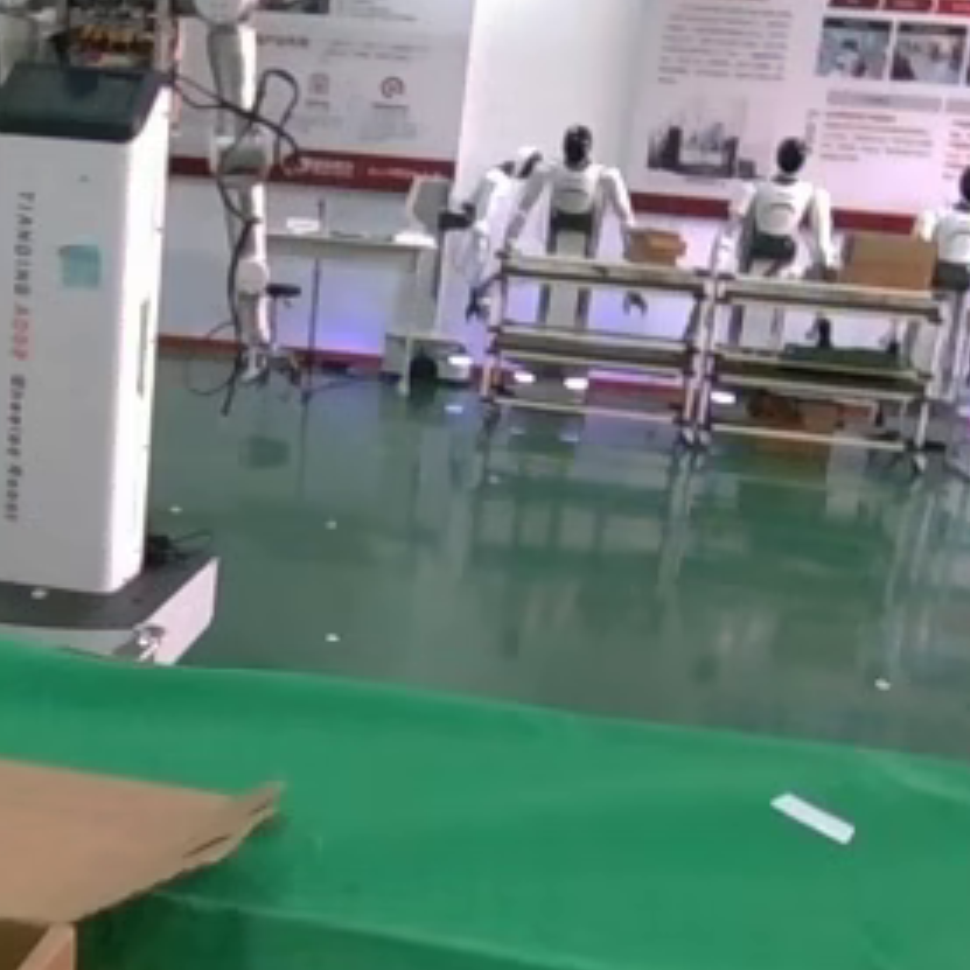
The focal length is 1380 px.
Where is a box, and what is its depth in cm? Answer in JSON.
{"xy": [880, 260], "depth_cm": 558.9}
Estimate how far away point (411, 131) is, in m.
6.452
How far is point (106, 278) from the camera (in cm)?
251.8
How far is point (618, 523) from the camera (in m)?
4.589
